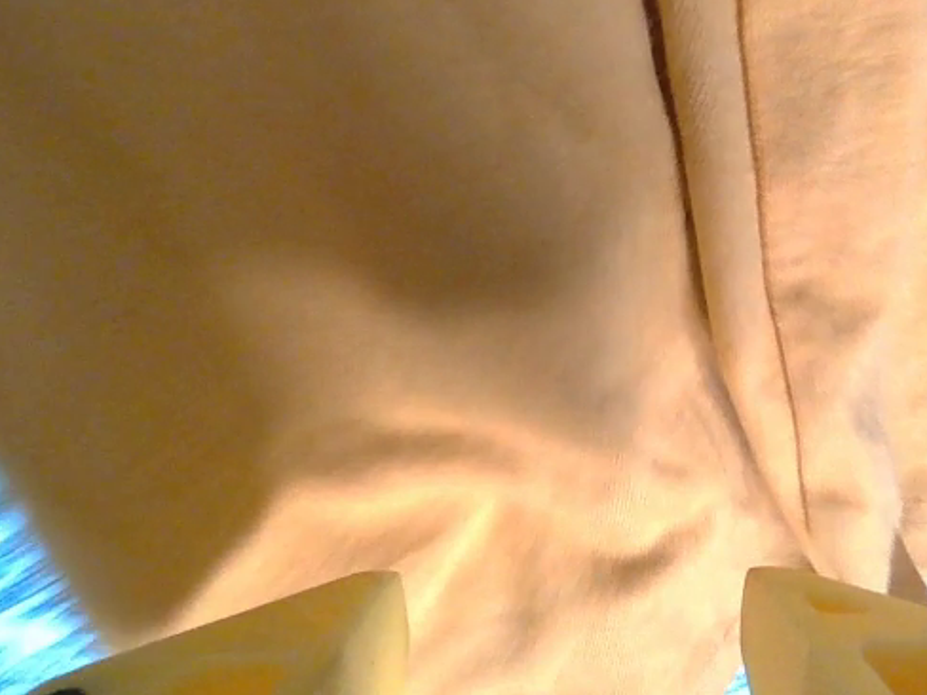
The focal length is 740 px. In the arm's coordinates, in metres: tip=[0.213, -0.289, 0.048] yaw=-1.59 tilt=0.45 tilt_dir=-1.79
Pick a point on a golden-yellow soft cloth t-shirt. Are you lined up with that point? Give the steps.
Golden-yellow soft cloth t-shirt: pixel (424, 255)
Where the gripper would land: (500, 473)
Gap right in the image ≈ -0.007 m
Gap up in the image ≈ 0.037 m
Image right, in the arm's axes = (cos(yaw), sin(yaw)) = (cos(-1.59), sin(-1.59)) = (-0.019, -1.000)
Image up, in the arm's axes = (-sin(yaw), cos(yaw)) = (1.000, -0.019)
Move = gap right × image right + gap up × image up = -0.007 × (-0.019, -1.000) + 0.037 × (1.000, -0.019) = (0.037, 0.006) m
New position = tip + move = (0.213, -0.289) + (0.037, 0.006) = (0.250, -0.283) m
Distance to move = √(0.037² + 0.006²) = 0.037 m
Lined up (within 0.02 m)? 0.037 ≥ 0.02, so no
